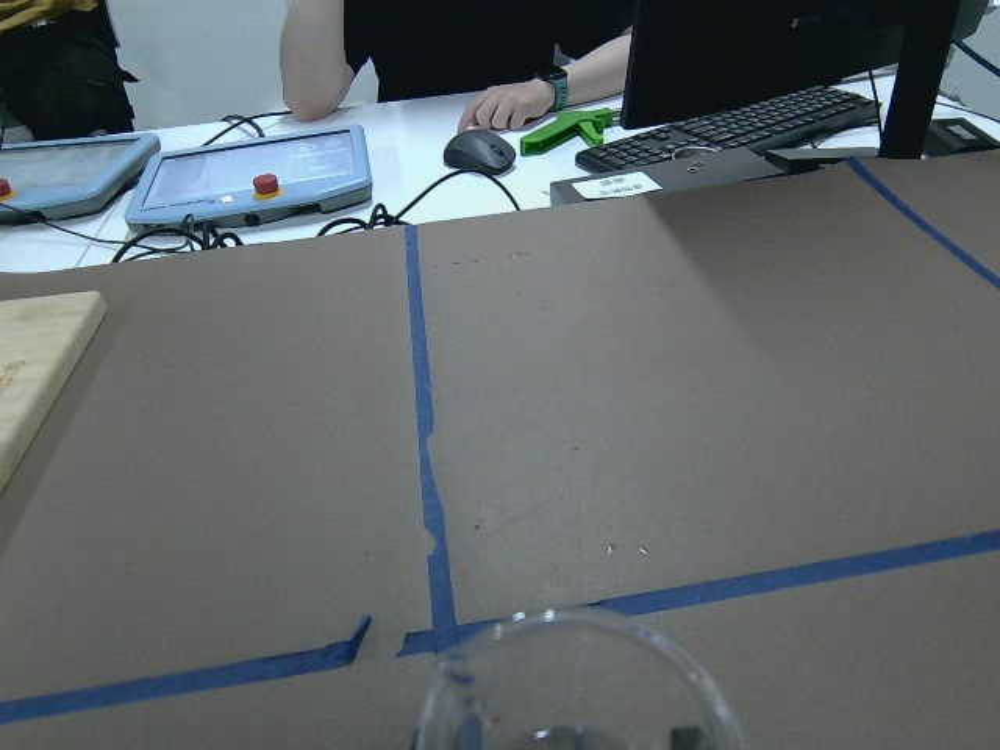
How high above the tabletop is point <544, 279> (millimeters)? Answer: 0
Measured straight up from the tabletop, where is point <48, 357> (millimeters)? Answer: 18
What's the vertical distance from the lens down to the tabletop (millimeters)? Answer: 280
